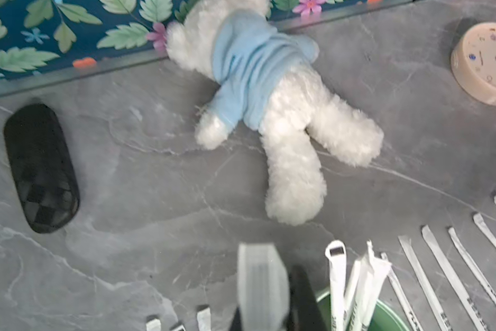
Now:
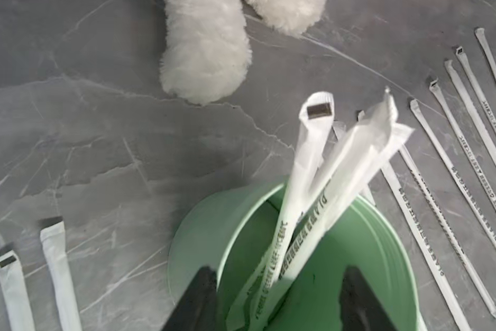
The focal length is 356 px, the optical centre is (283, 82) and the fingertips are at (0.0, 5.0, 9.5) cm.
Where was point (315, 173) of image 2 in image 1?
[345, 286]
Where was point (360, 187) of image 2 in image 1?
[373, 299]
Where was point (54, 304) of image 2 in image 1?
out of view
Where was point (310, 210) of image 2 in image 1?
[351, 310]
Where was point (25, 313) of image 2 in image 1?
out of view
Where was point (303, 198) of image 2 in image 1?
[343, 302]
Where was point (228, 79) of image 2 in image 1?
[309, 208]
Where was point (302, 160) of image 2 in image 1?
[334, 278]
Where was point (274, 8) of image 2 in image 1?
[341, 151]
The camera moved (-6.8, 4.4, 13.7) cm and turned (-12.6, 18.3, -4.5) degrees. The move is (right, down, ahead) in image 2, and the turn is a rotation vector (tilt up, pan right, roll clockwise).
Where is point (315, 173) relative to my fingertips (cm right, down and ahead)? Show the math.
Same point in image 1: (345, 286)
Lens distortion: small
Without the rotation = (345, 286) rotated by (12.6, -18.3, 4.5) degrees = (218, 192)
Parallax in x = 218 − 315 = -97 px
Pixels from centre = 218 − 283 = -65 px
Depth = (focal length × move right − pixels from centre × move ahead) / parallax = (356 × (-6.8) − (-65) × 13.7) / (-97) = (-2420.8 − (-890.5)) / (-97) = -1530.3 / (-97) = 15.8 cm
Right of the camera ≈ 1.4 cm
Down from the camera ≈ 3.8 cm
From the fingertips = (right, down, depth) − fingertips = (1.4, 3.8, 15.8) − (0.0, 5.0, 9.5) = (1.4, -1.2, 6.3) cm
Between the fingers? no
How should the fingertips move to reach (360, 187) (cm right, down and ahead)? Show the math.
Same point in image 1: (373, 299)
Lens distortion: small
Without the rotation = (373, 299) rotated by (12.6, -18.3, 4.5) degrees = (242, 201)
Parallax in x = 242 − 360 = -118 px
Pixels from centre = 242 − 283 = -41 px
Depth = (focal length × move right − pixels from centre × move ahead) / parallax = (356 × (-6.8) − (-41) × 13.7) / (-118) = (-2420.8 − (-561.7)) / (-118) = -1859.1 / (-118) = 15.8 cm
Right of the camera ≈ 3.5 cm
Down from the camera ≈ 4.4 cm
From the fingertips = (right, down, depth) − fingertips = (3.5, 4.4, 15.8) − (0.0, 5.0, 9.5) = (3.5, -0.6, 6.3) cm
Between the fingers? no
